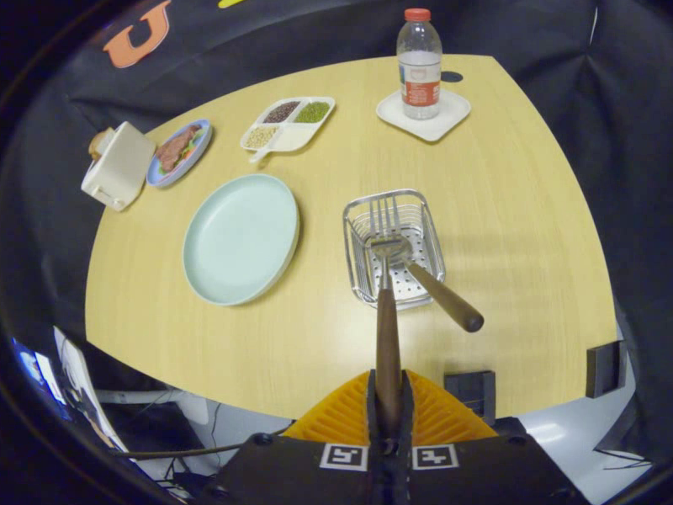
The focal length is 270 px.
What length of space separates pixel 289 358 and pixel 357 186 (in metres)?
0.28

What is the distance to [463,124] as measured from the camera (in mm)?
360

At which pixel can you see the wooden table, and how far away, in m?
(526, 223), 0.277 m

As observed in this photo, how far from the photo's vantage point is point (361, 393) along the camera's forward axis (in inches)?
4.30

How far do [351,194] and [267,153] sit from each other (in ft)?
0.68

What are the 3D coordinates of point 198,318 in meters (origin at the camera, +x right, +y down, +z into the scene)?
(-0.222, 0.113, 0.371)

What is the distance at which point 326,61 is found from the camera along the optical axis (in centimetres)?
61.8

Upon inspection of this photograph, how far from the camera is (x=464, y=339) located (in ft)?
0.84

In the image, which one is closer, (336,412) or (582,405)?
(336,412)

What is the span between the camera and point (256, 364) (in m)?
0.32

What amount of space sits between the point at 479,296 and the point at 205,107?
36.53 inches

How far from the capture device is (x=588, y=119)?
0.46 m

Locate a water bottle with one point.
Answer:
(419, 63)

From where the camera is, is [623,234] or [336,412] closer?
[336,412]

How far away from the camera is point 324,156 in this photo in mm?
410

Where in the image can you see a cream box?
[117,166]

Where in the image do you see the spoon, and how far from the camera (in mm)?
[446, 299], 142 mm

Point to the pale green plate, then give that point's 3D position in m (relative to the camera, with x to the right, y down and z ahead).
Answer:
[240,238], at (-0.147, -0.024, 0.392)

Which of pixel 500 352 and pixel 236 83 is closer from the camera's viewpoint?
pixel 500 352

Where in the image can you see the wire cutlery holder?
(433, 236)

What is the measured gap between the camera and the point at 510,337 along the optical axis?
0.785 feet

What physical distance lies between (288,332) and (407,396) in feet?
0.80

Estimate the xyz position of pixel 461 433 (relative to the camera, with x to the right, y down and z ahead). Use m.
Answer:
(0.038, 0.074, 0.066)
